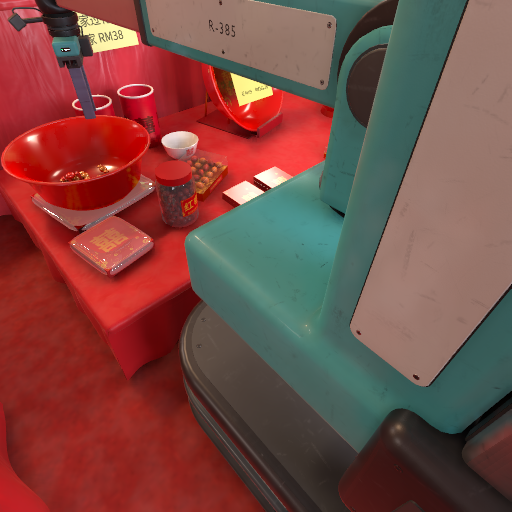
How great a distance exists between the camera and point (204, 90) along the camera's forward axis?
1.525 meters

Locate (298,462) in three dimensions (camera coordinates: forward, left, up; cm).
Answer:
(47.1, -5.7, -27.5)

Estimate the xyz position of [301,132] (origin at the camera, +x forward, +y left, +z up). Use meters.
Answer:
(1.294, -0.166, 0.451)

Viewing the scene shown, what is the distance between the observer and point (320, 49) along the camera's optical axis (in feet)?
1.059

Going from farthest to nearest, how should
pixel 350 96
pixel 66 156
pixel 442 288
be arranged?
pixel 66 156 > pixel 350 96 > pixel 442 288

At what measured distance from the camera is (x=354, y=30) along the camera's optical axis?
0.274 m

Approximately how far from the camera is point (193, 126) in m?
1.311

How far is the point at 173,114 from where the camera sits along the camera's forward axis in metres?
1.380

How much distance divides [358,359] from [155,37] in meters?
0.489

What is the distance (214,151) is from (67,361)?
2.487ft

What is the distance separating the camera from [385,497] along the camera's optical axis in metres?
0.245

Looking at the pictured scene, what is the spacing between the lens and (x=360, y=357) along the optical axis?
231 mm

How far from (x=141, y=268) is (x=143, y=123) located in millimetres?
560

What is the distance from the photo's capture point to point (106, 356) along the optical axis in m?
0.869

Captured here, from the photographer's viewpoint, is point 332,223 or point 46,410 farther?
point 46,410

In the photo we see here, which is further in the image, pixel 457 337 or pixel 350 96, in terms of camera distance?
pixel 350 96

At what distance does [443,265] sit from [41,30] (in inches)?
51.06

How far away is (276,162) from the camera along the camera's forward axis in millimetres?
1143

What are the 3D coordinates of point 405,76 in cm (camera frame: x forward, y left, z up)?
(12.7, -5.3, 6.4)

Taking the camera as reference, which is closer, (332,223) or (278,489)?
(332,223)

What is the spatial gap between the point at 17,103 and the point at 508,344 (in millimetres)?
1352

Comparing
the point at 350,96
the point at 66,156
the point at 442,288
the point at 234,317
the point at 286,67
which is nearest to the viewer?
the point at 442,288

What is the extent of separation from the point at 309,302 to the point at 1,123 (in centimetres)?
122.1
